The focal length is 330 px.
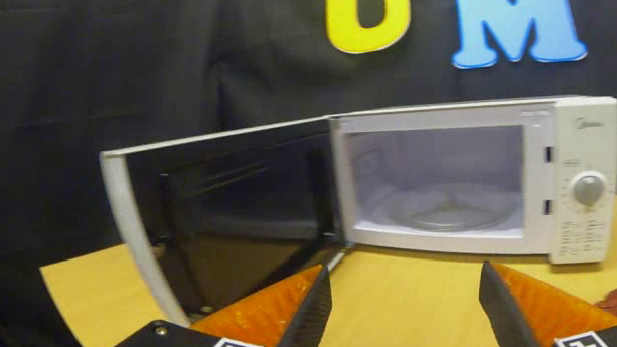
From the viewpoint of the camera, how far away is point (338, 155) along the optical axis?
449 mm

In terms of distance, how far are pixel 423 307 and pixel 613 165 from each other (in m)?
0.268

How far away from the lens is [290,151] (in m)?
0.381

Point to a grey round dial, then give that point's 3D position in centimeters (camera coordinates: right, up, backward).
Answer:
(589, 189), at (27.8, -2.8, -24.5)

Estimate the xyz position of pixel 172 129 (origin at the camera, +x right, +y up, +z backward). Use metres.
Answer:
(-0.463, 0.151, -1.034)

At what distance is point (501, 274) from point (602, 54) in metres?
0.739

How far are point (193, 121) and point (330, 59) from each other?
0.529 m

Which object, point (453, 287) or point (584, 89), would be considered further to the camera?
point (584, 89)

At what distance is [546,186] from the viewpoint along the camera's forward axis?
10.90 inches

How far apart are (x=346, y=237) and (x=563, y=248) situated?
0.297 meters

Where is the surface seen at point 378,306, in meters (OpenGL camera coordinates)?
(0.069, -0.173, -0.340)

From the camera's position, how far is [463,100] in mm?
688

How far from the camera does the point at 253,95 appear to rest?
107.4cm

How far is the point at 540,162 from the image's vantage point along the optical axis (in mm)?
273

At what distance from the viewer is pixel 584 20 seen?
18.48 inches

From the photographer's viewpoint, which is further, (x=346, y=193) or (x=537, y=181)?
(x=346, y=193)

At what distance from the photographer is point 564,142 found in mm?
252

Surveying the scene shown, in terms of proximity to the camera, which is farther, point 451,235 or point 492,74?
point 492,74

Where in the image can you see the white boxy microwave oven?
[475, 177]

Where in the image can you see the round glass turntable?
[451,212]
